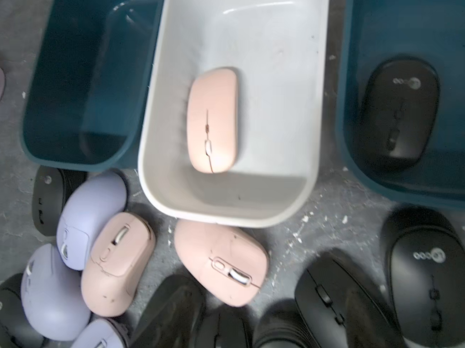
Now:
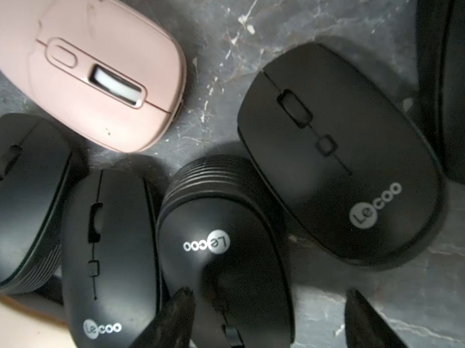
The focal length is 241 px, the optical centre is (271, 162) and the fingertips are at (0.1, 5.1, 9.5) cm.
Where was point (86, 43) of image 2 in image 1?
[229, 258]
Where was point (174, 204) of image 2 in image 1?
[263, 341]
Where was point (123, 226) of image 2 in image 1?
out of view
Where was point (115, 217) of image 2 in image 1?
[227, 343]
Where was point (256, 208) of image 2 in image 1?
out of view
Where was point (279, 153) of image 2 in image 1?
[317, 318]
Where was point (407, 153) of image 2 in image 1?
[380, 327]
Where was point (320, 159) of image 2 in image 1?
[337, 325]
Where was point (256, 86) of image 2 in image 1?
[304, 277]
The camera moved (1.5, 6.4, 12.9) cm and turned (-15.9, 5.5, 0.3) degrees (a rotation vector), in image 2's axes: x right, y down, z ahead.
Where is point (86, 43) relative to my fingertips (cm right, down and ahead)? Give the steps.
Same point in image 1: (229, 258)
Lens distortion: small, but non-square pixels can throw off triangulation
Estimated depth ~ 9.7 cm
Right of the camera ~ -7.4 cm
Down from the camera ~ -4.5 cm
Offset = (right, down, depth) - fingertips = (-7.4, -4.5, 9.7) - (0.1, 5.1, 9.5) = (-7.5, -9.6, 0.2) cm
Between the fingers? no
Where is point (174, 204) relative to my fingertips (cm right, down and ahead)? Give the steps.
Same point in image 1: (263, 341)
Lens distortion: small
Corrected for the turn = (263, 341) rotated by (15.9, -5.5, -0.3) degrees = (243, 254)
Shift in x = 243 - 174 = 69 px
Pixels from centre = 243 - 271 = -28 px
Depth = (focal length * move right - pixels from centre * move ahead) / shift = (241 * 1.5 - (-28) * 12.9) / 69 = (361.5 - (-361.2)) / 69 = 722.7 / 69 = 10.5 cm
Right of the camera = (x - centre x) * depth / focal length = (174 - 271) * 10.5 / 241 = -4.2 cm
Down from the camera = (y - centre y) * depth / focal length = (204 - 162) * 10.5 / 241 = 1.8 cm
Offset = (right, down, depth) - fingertips = (-4.2, 1.8, 10.5) - (0.1, 5.1, 9.5) = (-4.3, -3.3, 1.0) cm
Between the fingers? no
